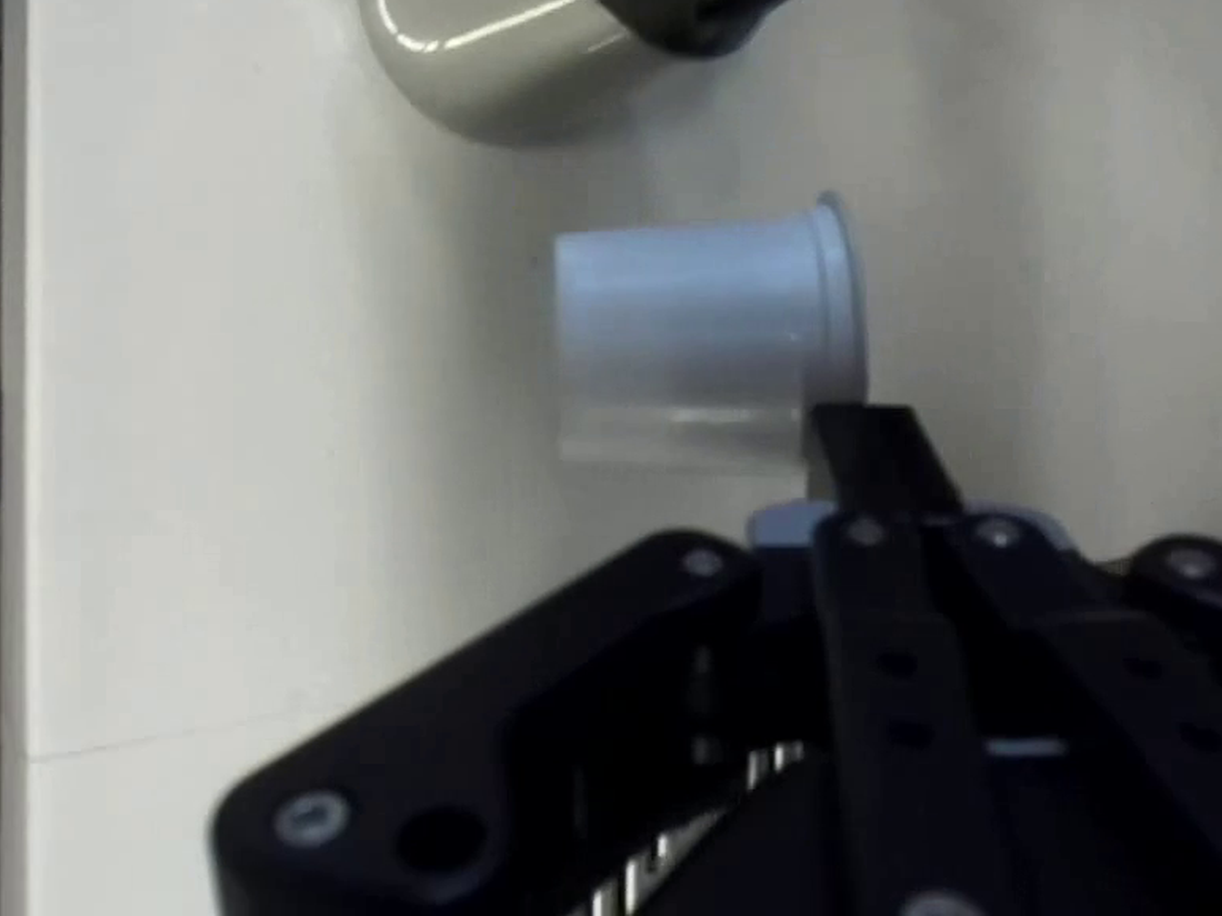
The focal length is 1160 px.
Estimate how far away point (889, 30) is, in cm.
42.5
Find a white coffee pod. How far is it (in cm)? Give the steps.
Position in the image: (704, 312)
Edges: (555, 347), (864, 332)
Apparent span = √((864 - 555)² + (347 - 332)²) = 309 px
Physical span ≈ 4.6 cm
Depth = focal length × physical span / apparent span = 1160 × 4.6 / 309 = 17.3 cm
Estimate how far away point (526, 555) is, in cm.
34.0
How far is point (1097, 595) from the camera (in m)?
0.116
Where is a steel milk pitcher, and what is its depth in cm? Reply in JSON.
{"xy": [526, 45], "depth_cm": 26.2}
